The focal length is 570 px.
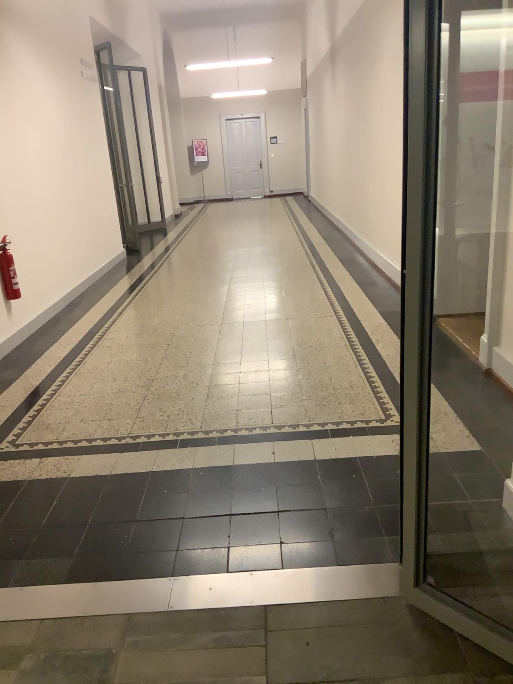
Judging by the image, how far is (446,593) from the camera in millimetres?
1837

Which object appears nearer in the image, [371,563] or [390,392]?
[371,563]

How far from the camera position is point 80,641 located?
1.79 metres

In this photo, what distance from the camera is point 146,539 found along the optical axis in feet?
7.33

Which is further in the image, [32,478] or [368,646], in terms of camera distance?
[32,478]

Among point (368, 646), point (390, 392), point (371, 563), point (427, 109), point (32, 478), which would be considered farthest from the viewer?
point (390, 392)

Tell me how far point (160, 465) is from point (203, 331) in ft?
6.80

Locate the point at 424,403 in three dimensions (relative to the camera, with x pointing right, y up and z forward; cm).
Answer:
(48, -20, 161)

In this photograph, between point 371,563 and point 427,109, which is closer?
point 427,109

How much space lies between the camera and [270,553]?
6.95 feet

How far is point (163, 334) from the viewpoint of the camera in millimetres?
4770

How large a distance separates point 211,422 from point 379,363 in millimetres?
1287

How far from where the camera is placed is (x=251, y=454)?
9.30 feet

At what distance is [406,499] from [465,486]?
18cm

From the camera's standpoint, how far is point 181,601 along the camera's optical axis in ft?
6.29

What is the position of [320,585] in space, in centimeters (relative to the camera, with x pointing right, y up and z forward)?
(22, -86, 194)

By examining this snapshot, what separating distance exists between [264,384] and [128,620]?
193cm

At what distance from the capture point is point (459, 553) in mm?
1820

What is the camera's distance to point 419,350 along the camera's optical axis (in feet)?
5.10

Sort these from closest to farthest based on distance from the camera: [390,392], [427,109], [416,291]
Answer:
[427,109] → [416,291] → [390,392]

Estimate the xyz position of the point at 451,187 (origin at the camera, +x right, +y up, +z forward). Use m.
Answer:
(1.54, 1.16, 4.45)

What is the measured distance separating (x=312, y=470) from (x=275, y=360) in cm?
143

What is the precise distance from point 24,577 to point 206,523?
0.70 metres
